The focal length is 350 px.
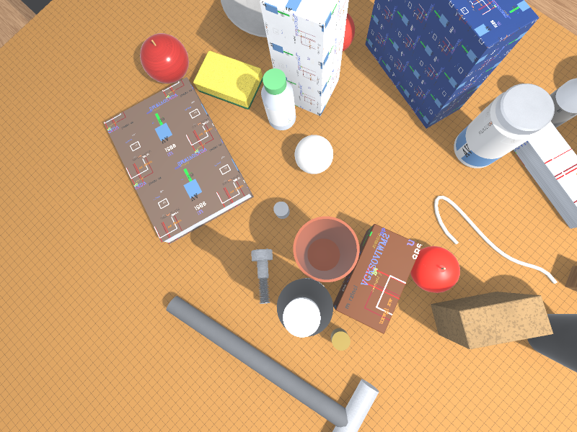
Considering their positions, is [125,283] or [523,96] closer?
[523,96]

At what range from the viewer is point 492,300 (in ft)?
1.368

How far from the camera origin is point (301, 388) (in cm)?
46.0

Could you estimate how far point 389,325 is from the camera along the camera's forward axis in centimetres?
48.8

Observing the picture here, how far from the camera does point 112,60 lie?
23.43 inches

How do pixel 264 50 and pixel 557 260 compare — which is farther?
pixel 264 50

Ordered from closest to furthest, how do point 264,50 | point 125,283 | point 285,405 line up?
point 285,405 → point 125,283 → point 264,50

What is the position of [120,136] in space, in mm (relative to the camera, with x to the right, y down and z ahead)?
(-261, -124, 539)

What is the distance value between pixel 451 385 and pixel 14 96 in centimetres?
83.0

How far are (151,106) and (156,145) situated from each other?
0.066m

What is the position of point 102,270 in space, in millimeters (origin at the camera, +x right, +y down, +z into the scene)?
(-287, 84, 533)

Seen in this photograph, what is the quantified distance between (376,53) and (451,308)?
39.6 centimetres

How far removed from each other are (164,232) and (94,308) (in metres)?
0.161

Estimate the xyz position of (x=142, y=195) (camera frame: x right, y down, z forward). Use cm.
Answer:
(-21.9, -3.1, 52.0)

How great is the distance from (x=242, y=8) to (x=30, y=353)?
641 mm

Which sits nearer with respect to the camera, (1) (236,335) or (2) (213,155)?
(1) (236,335)

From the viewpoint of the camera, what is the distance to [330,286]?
1.651 ft

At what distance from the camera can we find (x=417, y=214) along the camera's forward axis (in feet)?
1.678

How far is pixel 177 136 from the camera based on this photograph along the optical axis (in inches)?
20.94

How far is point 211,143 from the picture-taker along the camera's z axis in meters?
0.526

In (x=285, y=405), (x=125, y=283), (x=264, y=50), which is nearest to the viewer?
(x=285, y=405)

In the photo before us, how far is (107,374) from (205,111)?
1.368 ft

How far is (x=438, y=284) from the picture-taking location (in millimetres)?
443
